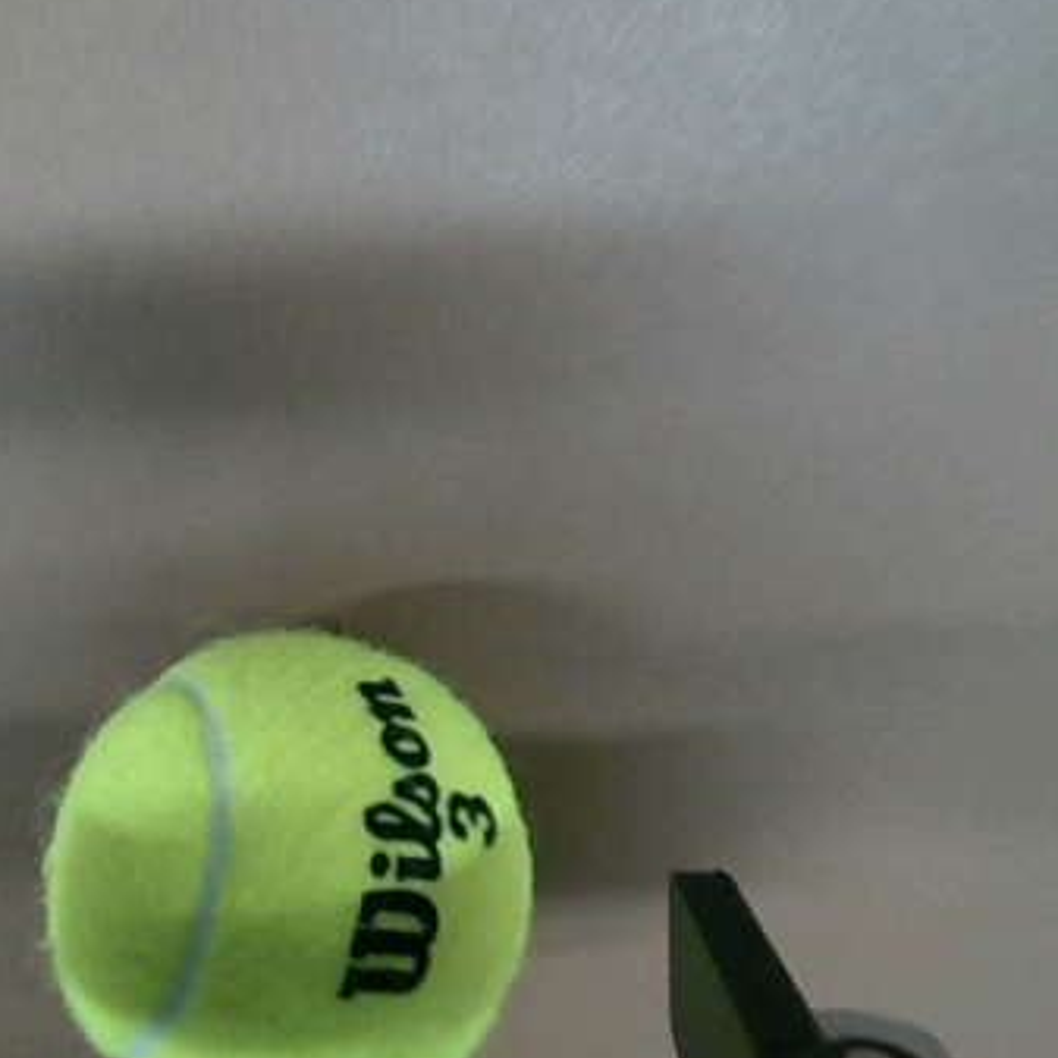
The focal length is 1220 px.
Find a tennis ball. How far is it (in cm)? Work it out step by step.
Pixel: (293, 861)
Edge pixels: (74, 779), (504, 994)
Size in pixels = √((504 - 74)² + (994 - 779)²) = 481 px
Physical size ≈ 6.3 cm
Distance from the camera = focal length · physical size / size in pixels = 1220 · 6.3 / 481 = 16.0 cm
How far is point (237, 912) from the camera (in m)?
0.145
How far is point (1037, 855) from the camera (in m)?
0.199
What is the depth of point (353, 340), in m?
0.189
